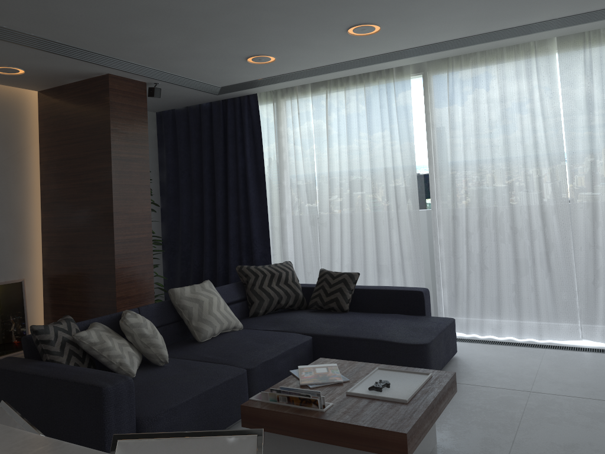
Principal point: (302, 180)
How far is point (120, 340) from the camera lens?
3.11m

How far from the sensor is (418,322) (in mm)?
4026

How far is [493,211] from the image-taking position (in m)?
4.65

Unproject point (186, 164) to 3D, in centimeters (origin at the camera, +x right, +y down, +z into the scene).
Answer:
(-142, -20, 641)

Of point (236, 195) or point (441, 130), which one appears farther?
point (236, 195)

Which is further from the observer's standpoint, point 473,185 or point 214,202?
point 214,202

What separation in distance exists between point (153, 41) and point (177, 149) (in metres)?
2.70

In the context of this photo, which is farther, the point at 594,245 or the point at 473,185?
the point at 473,185

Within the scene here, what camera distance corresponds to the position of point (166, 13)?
134 inches

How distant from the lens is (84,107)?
489 cm

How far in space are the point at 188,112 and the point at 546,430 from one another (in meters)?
5.05

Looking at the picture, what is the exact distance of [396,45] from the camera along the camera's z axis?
436 cm

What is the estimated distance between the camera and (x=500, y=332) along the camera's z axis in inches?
180

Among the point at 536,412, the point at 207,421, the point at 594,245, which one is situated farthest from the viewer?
the point at 594,245

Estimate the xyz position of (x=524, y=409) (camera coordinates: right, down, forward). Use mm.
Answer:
(1290, 1334, 3035)

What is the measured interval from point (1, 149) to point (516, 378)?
487cm

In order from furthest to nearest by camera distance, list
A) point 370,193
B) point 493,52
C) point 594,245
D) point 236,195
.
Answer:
point 236,195 > point 370,193 > point 493,52 > point 594,245

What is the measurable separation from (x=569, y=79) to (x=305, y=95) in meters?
2.57

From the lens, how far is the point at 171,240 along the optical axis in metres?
6.50

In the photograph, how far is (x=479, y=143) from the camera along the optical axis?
4676mm

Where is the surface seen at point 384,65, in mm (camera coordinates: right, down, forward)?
(779, -1095, 4969)

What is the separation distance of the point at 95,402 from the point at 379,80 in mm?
3923

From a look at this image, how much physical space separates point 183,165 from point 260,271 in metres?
2.24
